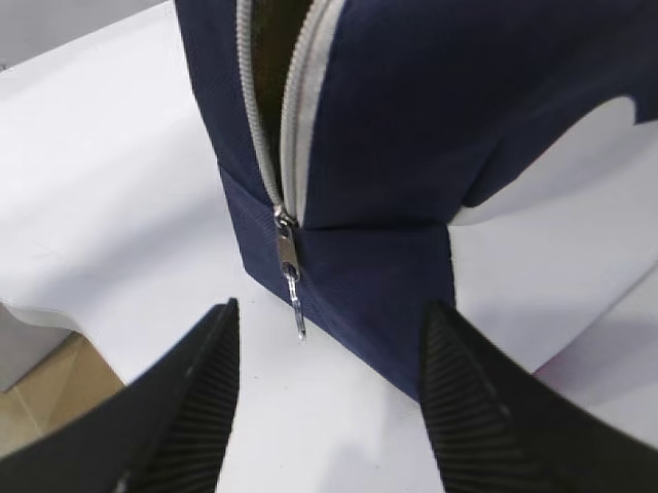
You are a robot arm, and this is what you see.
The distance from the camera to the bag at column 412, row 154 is 12.3 centimeters.
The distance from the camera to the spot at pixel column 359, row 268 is 17.3 centimeters.
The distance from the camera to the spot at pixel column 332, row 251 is 17.3 centimeters.
